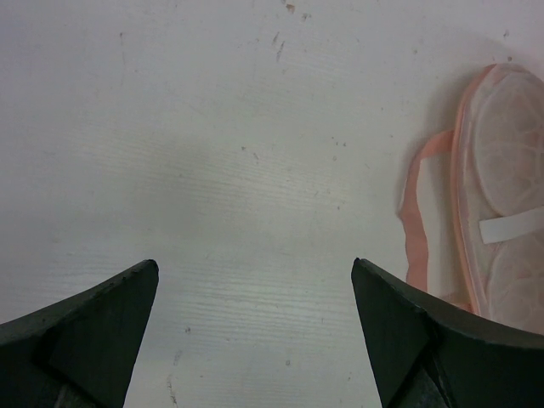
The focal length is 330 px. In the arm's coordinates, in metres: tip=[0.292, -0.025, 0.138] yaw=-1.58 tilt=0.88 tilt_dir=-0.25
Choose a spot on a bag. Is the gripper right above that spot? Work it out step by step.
Bag: at (495, 142)
Going straight down, the gripper lands at: (222, 236)
Error right in the picture ≈ 0.252 m
Error up in the picture ≈ 0.085 m
Picture right, in the arm's axes = (cos(yaw), sin(yaw)) = (cos(-1.58), sin(-1.58)) = (-0.009, -1.000)
Picture up, in the arm's axes = (-sin(yaw), cos(yaw)) = (1.000, -0.009)
Move = error right * picture right + error up * picture up = 0.252 * (-0.009, -1.000) + 0.085 * (1.000, -0.009) = (0.083, -0.253) m
New position = tip + move = (0.292, -0.025) + (0.083, -0.253) = (0.375, -0.278) m
Distance to move = sqrt(0.083^2 + (-0.253)^2) = 0.266 m
Lined up (within 0.02 m)? 0.266 >= 0.02, so no
